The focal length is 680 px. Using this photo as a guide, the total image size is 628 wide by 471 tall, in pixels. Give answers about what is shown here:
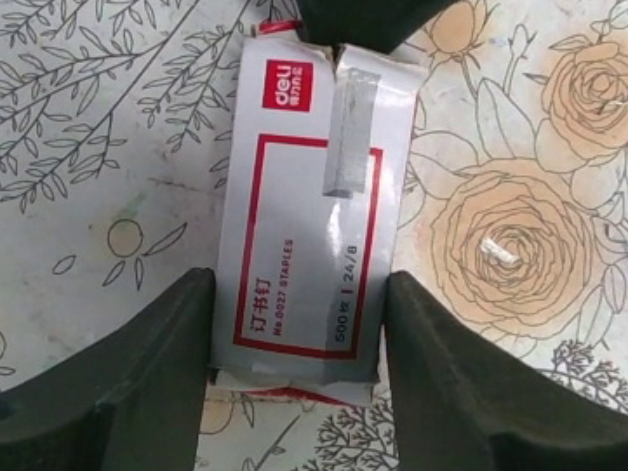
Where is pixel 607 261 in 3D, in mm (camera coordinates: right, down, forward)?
(69, 6, 158)

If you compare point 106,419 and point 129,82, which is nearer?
point 106,419

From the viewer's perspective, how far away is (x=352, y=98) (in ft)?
0.444

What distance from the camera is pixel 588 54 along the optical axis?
0.516 feet

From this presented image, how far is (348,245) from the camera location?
0.136m

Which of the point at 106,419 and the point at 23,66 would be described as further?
the point at 23,66

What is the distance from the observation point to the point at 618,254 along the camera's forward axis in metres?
0.158

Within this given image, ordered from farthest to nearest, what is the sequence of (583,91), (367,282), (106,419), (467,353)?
(583,91) → (367,282) → (467,353) → (106,419)

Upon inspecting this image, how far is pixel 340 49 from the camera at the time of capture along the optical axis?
0.442 ft

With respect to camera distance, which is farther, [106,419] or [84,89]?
[84,89]

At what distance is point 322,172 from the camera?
0.136 m

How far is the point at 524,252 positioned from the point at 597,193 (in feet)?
0.074

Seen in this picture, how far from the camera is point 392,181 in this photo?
0.139 metres

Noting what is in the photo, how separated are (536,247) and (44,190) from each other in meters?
0.113

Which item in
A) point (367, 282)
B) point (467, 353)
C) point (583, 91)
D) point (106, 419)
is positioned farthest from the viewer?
point (583, 91)

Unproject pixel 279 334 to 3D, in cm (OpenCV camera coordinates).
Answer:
(-0.7, 1.9, 13.5)

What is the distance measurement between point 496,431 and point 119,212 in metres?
0.108

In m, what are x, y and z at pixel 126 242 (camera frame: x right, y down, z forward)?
(-0.042, 0.001, 0.152)

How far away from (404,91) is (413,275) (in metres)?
0.043

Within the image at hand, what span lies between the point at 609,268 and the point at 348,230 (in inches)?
2.62

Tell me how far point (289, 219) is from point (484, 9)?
7.0cm

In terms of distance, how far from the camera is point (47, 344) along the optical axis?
0.495 ft

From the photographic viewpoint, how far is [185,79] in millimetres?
152
